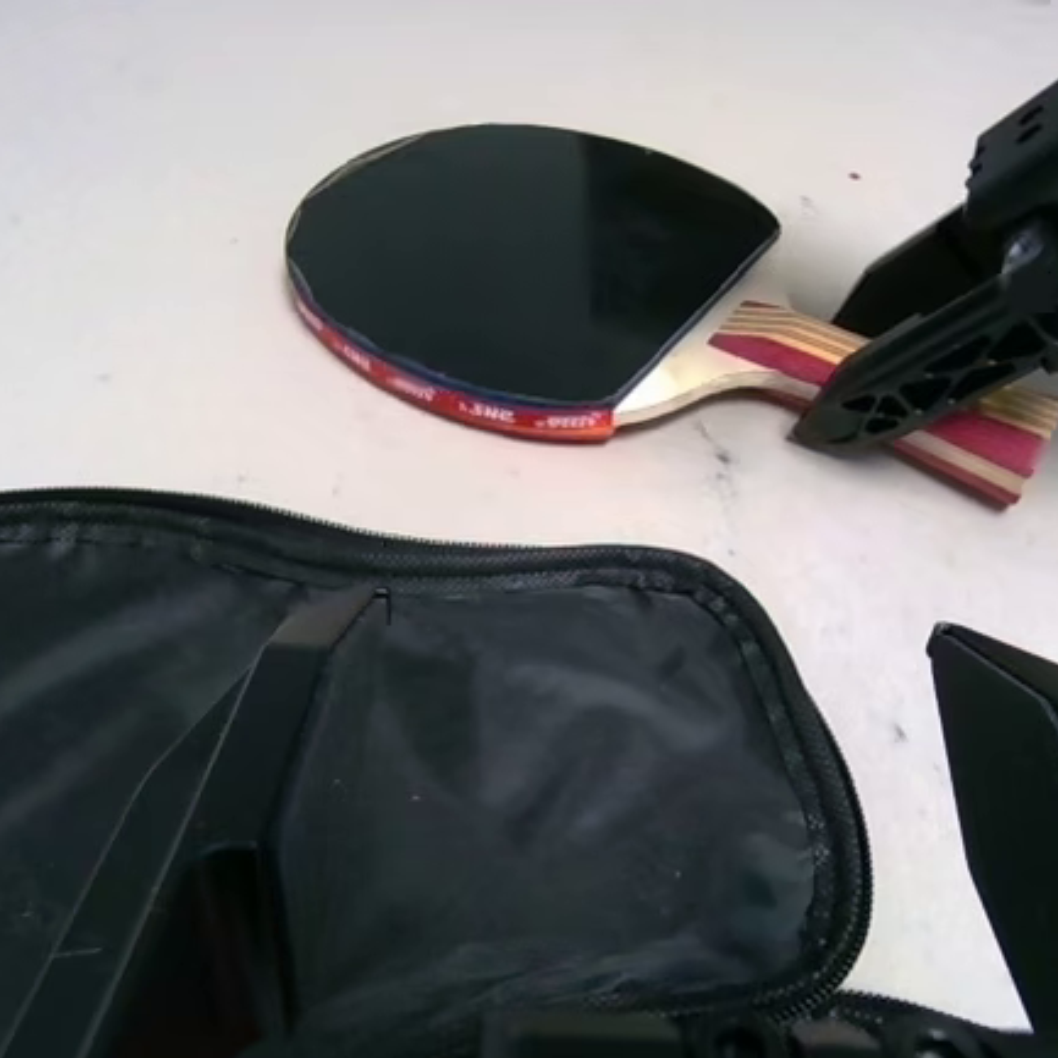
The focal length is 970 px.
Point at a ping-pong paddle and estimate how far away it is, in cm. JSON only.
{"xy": [541, 282], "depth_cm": 31.4}
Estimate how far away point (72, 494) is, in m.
0.24
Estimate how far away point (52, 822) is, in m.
0.19
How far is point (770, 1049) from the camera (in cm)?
6.0
